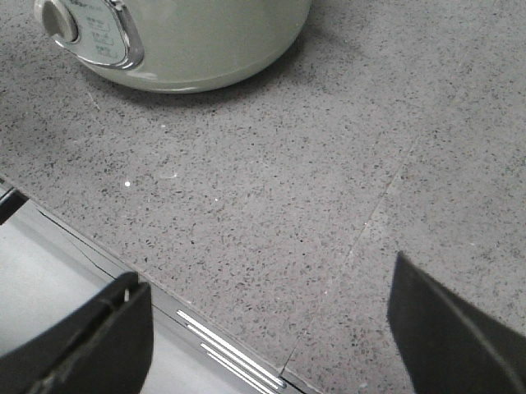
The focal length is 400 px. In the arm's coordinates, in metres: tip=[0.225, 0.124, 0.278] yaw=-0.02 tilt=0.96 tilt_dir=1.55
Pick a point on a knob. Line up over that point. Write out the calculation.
Knob: at (52, 12)
Where the gripper would land: (272, 389)
Offset right in the picture ≈ -0.152 m
Offset up in the picture ≈ 0.233 m
Picture right, in the arm's axes = (cos(yaw), sin(yaw)) = (cos(-0.02), sin(-0.02)) = (1.000, -0.020)
Picture up, in the arm's axes = (-sin(yaw), cos(yaw)) = (0.020, 1.000)
Move = offset right × picture right + offset up × picture up = -0.152 × (1.000, -0.020) + 0.233 × (0.020, 1.000) = (-0.147, 0.236) m
Goal = tip + move = (0.225, 0.124) + (-0.147, 0.236) = (0.078, 0.360) m
Distance to move = √((-0.147)² + 0.236²) = 0.278 m
Already lined up (within 0.02 m)? 0.278 ≥ 0.02, so no
